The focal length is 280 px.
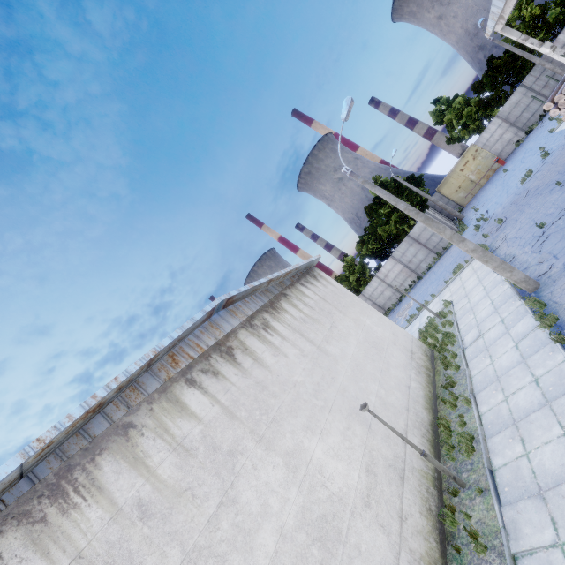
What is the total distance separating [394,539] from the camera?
6.67m

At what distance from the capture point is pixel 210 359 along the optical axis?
26.9 feet

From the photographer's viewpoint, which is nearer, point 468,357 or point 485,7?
point 468,357

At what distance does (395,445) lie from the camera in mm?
8914

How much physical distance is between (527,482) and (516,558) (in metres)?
1.52

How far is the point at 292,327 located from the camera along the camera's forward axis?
36.5ft

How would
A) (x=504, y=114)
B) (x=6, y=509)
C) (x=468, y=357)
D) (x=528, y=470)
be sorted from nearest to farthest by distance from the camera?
(x=6, y=509) → (x=528, y=470) → (x=468, y=357) → (x=504, y=114)

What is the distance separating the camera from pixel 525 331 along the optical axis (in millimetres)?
9703

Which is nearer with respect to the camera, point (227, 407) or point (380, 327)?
point (227, 407)

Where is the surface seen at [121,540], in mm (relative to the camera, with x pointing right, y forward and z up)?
(-2658, 4660, -4260)

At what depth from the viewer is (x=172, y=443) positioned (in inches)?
240

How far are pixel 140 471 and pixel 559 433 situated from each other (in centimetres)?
915

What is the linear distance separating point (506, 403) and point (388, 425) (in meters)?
3.62

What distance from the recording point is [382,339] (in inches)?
537

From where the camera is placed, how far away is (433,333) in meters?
16.3

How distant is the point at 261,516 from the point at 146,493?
7.67 ft

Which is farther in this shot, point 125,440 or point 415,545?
point 415,545

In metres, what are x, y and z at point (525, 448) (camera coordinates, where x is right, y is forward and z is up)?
(6.00, 6.97, -4.09)

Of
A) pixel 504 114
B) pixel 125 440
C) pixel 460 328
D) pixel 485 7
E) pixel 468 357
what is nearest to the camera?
pixel 125 440

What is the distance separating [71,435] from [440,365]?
559 inches

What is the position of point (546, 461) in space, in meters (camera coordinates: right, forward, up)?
(5.92, 6.32, -4.00)

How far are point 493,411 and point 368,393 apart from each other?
371 cm

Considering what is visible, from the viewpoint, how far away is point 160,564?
4.65 metres
